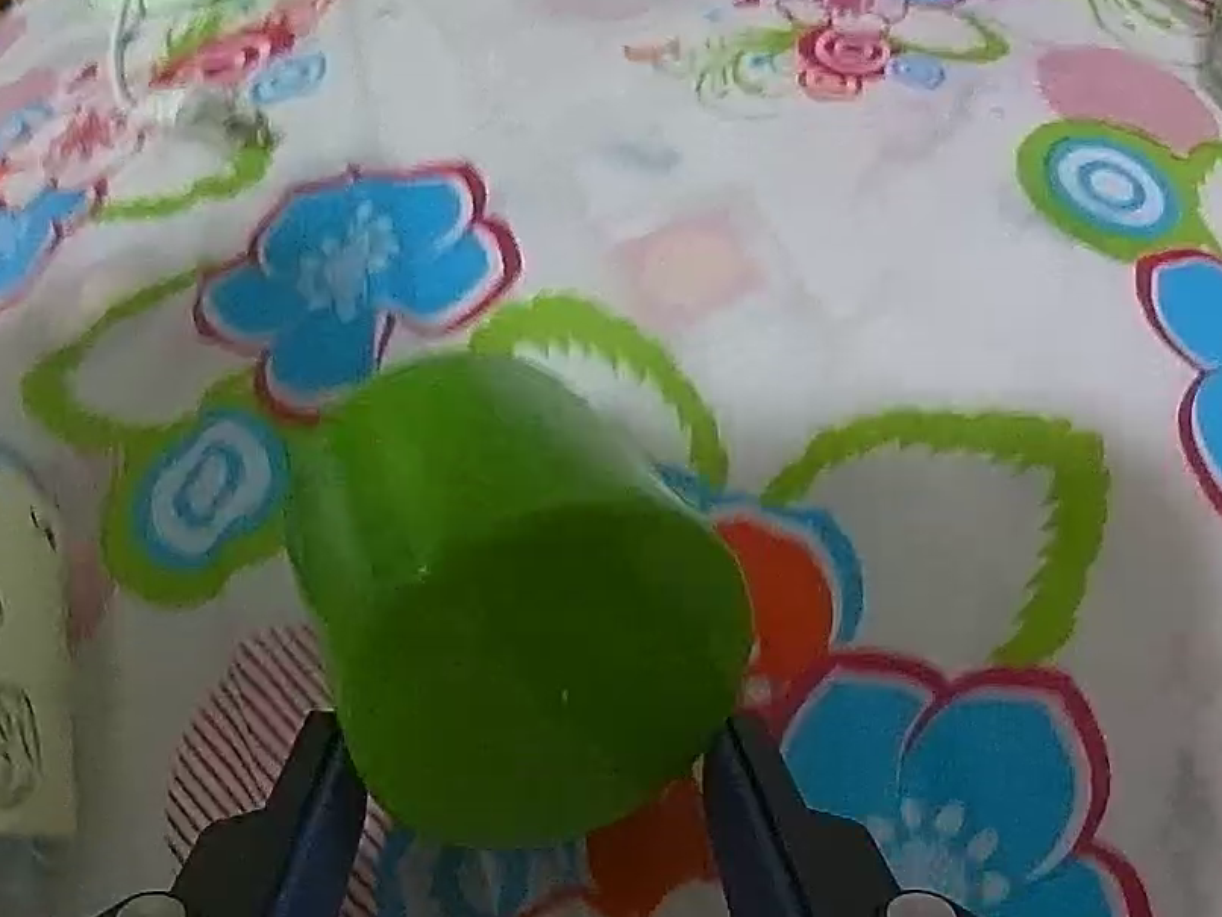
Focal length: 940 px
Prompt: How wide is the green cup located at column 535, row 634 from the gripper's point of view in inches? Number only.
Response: 1.7

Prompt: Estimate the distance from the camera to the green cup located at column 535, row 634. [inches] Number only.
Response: 3.9

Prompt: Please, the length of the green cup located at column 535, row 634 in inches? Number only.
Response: 2.5

